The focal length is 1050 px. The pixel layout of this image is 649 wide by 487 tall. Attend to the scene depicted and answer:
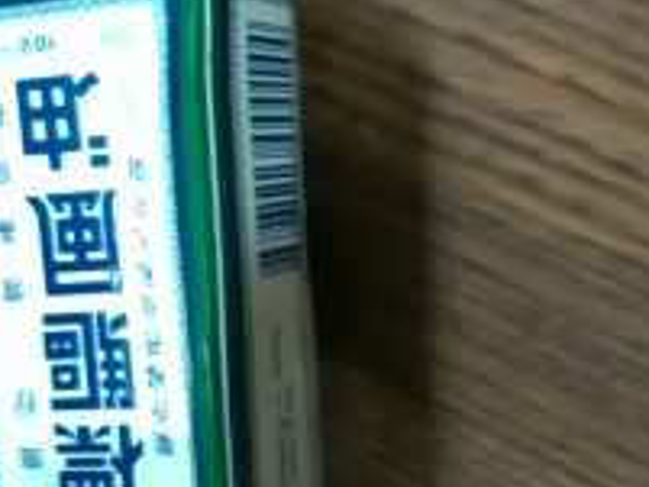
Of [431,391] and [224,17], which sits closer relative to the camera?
[224,17]

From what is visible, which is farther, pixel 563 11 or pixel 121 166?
pixel 563 11

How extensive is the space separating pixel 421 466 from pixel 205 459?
34mm

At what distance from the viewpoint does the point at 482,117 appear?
114 millimetres

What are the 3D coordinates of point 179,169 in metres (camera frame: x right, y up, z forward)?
(-0.013, 0.006, 0.090)

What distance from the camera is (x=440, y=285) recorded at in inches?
4.57

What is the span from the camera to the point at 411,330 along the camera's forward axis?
11.7cm

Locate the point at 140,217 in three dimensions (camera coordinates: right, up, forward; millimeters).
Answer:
(-16, 2, 91)

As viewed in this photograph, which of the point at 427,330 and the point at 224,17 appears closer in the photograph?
the point at 224,17

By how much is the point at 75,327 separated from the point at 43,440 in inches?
0.45

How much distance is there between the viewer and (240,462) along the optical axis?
93mm

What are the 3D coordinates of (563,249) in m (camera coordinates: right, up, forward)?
(0.025, -0.001, 0.113)

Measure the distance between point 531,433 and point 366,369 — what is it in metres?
0.02

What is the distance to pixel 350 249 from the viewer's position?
118 millimetres

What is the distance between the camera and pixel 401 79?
115 millimetres

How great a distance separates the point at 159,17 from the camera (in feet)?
0.29

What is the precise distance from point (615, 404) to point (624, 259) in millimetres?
16

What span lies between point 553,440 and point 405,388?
0.055 ft

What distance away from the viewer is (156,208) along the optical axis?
91 mm

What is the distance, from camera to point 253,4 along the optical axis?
96mm

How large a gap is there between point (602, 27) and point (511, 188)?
1.9 centimetres
